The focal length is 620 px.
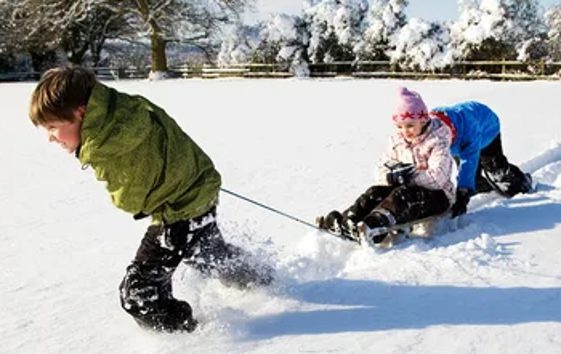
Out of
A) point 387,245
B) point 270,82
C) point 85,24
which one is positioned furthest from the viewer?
point 85,24

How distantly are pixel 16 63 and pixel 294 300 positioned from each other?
3312cm

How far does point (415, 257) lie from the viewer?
3084 millimetres

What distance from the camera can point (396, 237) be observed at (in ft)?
11.2

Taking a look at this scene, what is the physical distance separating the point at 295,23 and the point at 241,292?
23869 mm

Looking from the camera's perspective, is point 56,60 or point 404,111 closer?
point 404,111

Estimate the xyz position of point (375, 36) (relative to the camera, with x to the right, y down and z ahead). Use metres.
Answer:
(3.73, -5.47, 24.47)

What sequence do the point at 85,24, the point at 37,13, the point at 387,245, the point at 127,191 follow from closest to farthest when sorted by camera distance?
the point at 127,191
the point at 387,245
the point at 37,13
the point at 85,24

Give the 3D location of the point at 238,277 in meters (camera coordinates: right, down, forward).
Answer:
(-0.19, 0.45, 2.74)

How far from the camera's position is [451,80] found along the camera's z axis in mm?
20379

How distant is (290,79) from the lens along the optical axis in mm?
23074

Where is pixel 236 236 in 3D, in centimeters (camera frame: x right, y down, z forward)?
(-24, 33, 344)

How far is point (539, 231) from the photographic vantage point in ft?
11.5

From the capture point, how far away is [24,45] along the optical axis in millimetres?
28089

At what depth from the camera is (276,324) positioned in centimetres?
243

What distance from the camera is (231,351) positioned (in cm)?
221

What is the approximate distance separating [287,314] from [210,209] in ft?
1.82

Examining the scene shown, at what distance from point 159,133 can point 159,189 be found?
0.22m

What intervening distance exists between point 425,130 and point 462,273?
3.50 ft

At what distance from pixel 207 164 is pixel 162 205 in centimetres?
27

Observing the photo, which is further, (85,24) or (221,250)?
(85,24)

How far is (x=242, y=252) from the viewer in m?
2.76

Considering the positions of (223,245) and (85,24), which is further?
(85,24)
